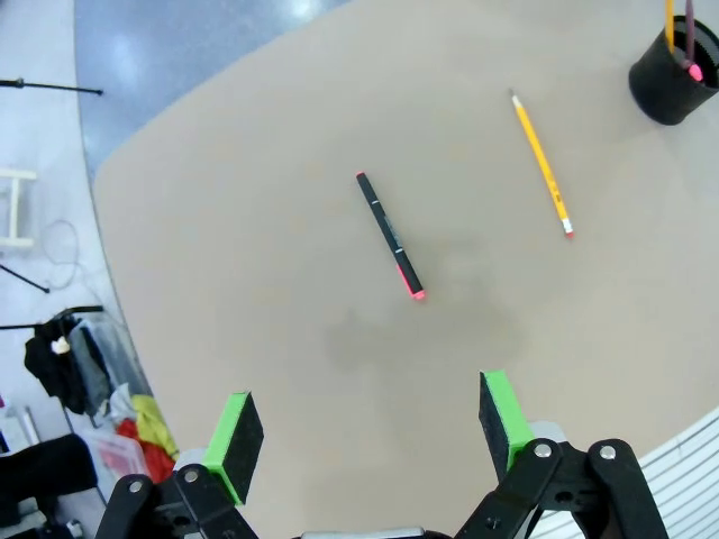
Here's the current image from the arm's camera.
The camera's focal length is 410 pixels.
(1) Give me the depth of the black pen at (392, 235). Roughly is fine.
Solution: 38 cm.
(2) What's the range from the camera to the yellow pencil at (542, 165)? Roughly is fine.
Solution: 36 cm.
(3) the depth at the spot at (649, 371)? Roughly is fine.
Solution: 34 cm.
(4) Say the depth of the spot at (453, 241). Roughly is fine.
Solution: 38 cm.
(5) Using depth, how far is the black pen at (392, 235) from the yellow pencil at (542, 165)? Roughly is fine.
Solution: 16 cm.
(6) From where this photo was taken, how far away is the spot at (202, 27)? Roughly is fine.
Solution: 151 cm.
